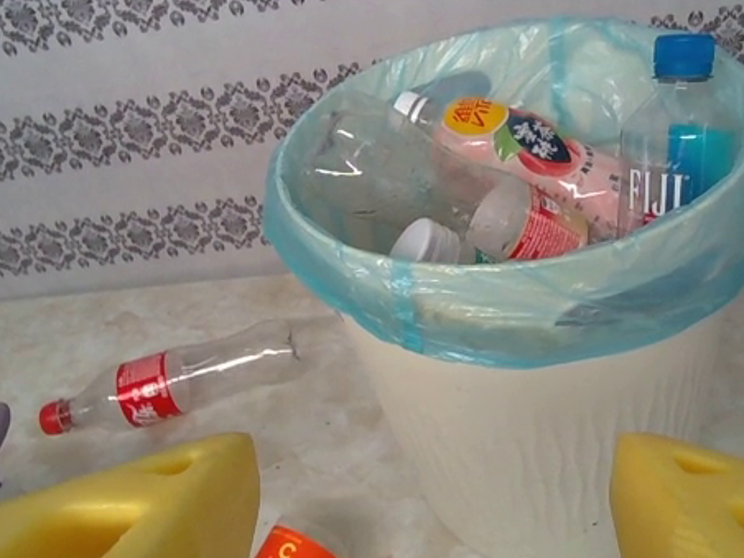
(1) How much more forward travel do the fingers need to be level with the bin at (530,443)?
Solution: 7.7 in
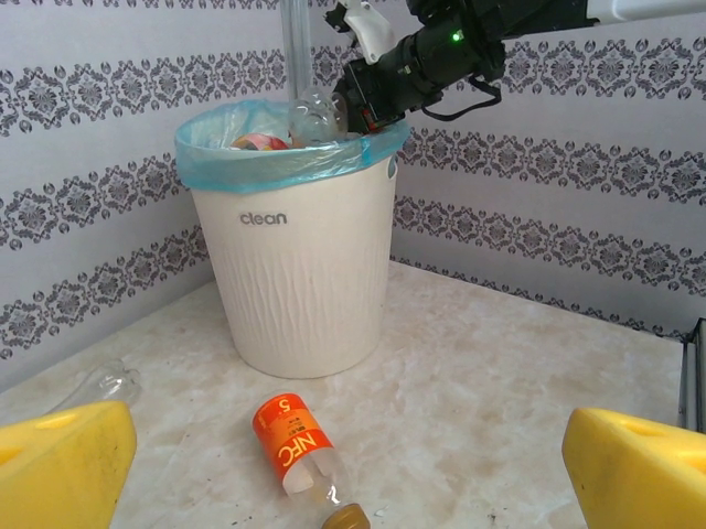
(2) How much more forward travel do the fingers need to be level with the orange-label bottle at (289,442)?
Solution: 8.7 in
